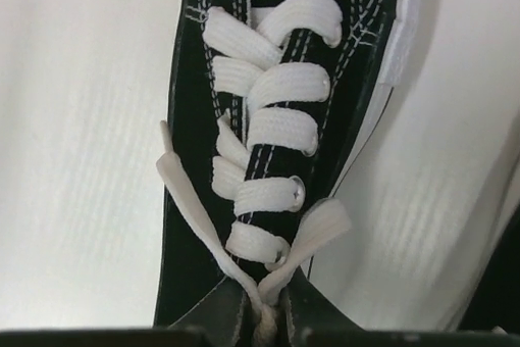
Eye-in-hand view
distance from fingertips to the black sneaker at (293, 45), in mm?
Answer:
75 mm.
